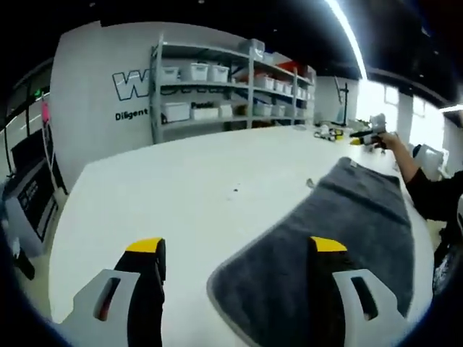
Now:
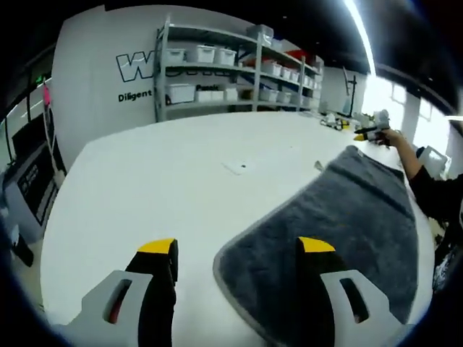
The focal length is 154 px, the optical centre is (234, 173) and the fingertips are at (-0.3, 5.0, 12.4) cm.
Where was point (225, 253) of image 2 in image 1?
[216, 275]
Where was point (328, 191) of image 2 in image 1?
[318, 210]
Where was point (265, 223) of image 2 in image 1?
[254, 246]
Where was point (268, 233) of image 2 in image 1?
[254, 256]
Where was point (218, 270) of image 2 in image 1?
[212, 290]
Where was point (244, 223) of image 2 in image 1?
[234, 247]
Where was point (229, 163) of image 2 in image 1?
[223, 187]
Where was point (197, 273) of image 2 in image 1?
[193, 294]
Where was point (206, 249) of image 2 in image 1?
[200, 273]
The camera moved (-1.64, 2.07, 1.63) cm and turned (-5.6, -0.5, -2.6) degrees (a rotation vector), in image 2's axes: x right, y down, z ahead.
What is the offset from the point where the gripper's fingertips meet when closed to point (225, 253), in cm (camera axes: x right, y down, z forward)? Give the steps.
Match in image 1: (216, 275)
Lens distortion: too large to triangulate
Estimated depth: about 16.2 cm
Right of the camera: about -1.0 cm
Down from the camera: about 9.3 cm
Offset = (right, down, depth) - fingertips = (-1.0, 9.3, 16.2) - (-0.3, 5.0, 12.4) = (-0.7, 4.3, 3.8) cm
Between the fingers? no
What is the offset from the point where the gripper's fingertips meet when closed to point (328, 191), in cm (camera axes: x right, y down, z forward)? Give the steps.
Match in image 1: (318, 210)
Lens distortion: too large to triangulate
Estimated depth: about 27.2 cm
Right of the camera: about 19.5 cm
Down from the camera: about 3.9 cm
Offset = (right, down, depth) - fingertips = (19.5, 3.9, 27.2) - (-0.3, 5.0, 12.4) = (19.8, -1.1, 14.8) cm
Between the fingers? no
